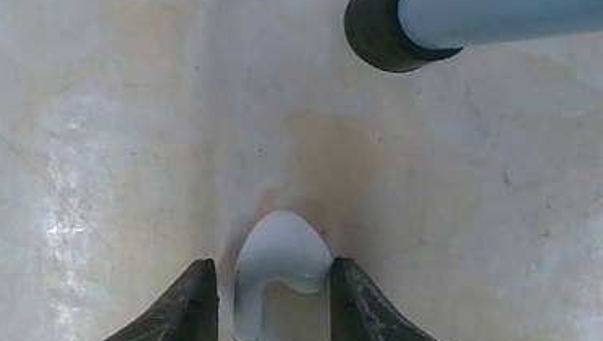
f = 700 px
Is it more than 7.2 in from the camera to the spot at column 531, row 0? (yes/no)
no
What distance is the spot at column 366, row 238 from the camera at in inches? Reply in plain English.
About 5.9 in from the camera.
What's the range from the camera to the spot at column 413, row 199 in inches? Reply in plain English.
5.8 in, roughly.
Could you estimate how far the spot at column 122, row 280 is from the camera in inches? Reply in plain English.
About 6.2 in from the camera.
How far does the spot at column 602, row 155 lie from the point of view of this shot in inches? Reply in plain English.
It's 5.6 in away.
